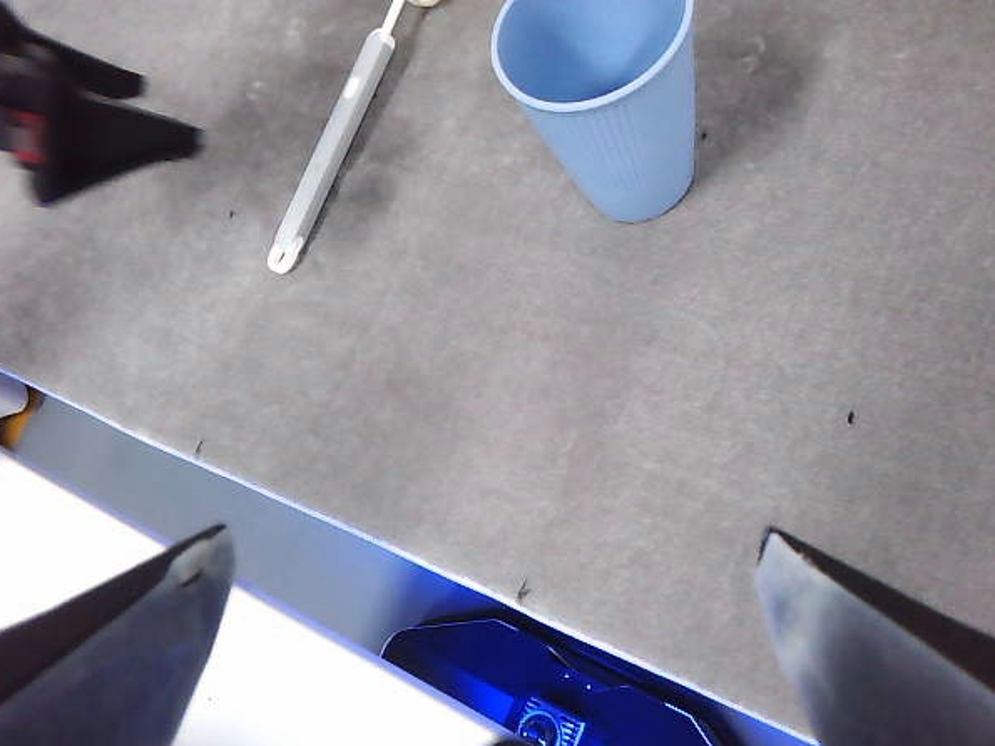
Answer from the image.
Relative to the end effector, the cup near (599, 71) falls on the right.
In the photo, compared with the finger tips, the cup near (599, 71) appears higher.
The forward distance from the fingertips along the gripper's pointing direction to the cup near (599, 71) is 28.7 cm.
